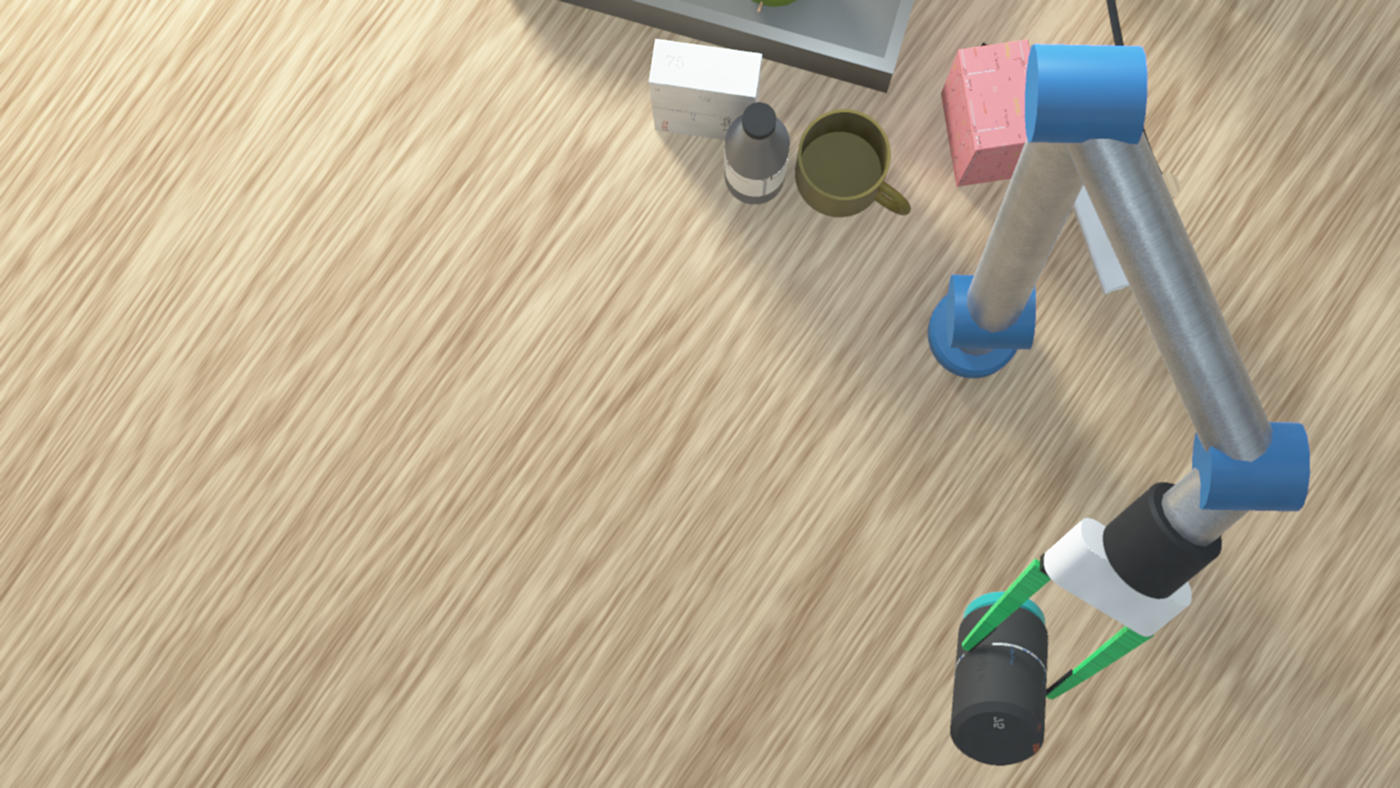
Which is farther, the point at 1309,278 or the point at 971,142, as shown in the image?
the point at 1309,278

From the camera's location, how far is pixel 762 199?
2114mm

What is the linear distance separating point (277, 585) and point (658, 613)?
0.368 m

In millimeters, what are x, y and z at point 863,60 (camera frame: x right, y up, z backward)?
(156, 318, -2073)

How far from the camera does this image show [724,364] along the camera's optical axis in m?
2.117

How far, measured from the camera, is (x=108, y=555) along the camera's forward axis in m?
2.101

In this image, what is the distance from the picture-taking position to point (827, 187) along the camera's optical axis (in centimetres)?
213.2

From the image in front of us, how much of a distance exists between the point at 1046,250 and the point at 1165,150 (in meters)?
0.456

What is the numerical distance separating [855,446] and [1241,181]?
0.461m

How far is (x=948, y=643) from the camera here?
6.841 feet

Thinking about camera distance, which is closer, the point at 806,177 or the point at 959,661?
the point at 959,661

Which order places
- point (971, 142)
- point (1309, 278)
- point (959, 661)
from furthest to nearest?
point (1309, 278) → point (971, 142) → point (959, 661)

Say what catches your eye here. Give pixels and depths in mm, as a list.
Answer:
- mug (846,165): 2134 mm
- jar (1001,686): 1759 mm

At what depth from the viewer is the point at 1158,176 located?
1.502 meters

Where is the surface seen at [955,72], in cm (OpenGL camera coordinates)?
(23.8, 29.9, -202.6)

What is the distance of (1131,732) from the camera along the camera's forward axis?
207.4cm

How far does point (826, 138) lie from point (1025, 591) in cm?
58.2

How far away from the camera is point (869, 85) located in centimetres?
213.6
